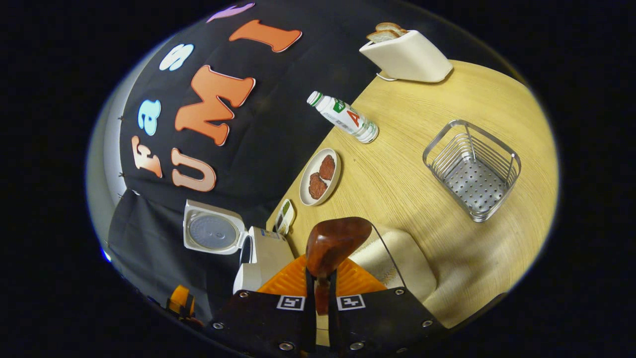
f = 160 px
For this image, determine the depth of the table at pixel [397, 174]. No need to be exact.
around 27 centimeters
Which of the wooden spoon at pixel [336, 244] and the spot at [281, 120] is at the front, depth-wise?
the wooden spoon at pixel [336, 244]
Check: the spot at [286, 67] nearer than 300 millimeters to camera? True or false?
false
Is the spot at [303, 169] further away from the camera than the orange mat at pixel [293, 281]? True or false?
true
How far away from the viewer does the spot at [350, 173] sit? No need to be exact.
around 40 centimeters
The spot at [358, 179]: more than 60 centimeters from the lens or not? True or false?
false
